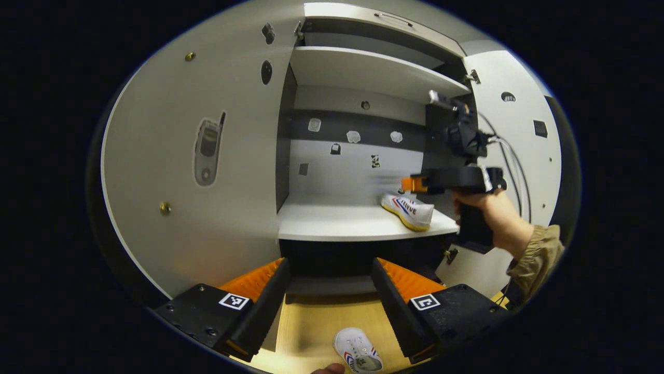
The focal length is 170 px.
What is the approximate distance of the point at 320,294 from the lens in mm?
348

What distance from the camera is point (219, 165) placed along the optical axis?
0.332ft

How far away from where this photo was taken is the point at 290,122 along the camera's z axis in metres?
0.407

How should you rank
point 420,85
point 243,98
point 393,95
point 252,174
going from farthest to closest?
point 393,95, point 420,85, point 252,174, point 243,98

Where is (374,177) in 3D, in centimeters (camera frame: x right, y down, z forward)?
(13.9, -4.2, 51.9)

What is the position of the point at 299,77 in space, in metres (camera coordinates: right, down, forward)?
(-0.092, -0.359, 0.364)

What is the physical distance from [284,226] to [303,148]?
28.4cm

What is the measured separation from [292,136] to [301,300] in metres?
0.581

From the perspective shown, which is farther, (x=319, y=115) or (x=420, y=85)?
(x=319, y=115)

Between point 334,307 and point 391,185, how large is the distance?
0.486 m

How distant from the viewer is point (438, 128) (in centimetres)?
41.1

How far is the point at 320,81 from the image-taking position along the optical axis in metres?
0.394

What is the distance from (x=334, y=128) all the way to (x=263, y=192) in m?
0.347

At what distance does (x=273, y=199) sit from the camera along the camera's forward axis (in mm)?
264

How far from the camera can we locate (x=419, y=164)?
508 millimetres

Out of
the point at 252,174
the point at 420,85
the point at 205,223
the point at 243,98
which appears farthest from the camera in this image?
the point at 420,85

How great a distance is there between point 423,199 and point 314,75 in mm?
553

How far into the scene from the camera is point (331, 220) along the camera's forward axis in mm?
361

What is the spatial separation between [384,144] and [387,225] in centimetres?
29.0

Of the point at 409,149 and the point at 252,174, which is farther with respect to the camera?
the point at 409,149

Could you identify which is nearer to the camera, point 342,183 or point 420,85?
point 420,85

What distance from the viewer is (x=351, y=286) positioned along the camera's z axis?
371mm

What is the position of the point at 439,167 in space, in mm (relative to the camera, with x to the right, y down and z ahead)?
(327, -77, 425)
